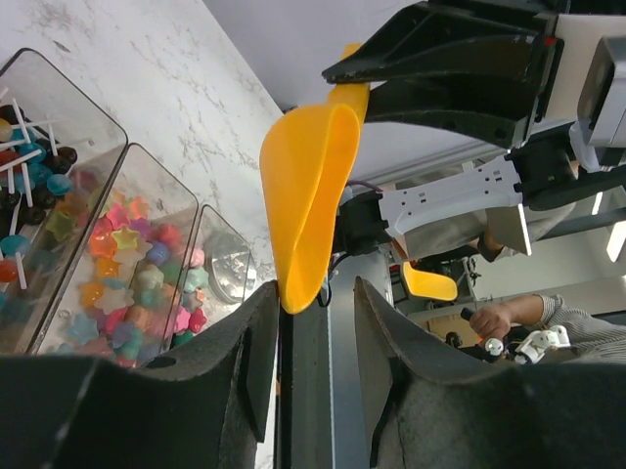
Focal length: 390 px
Input: How much does the wrist need to advance for the fingertips to be even with the yellow scoop near (309, 149)? A rough figure will do.
Output: around 7 cm
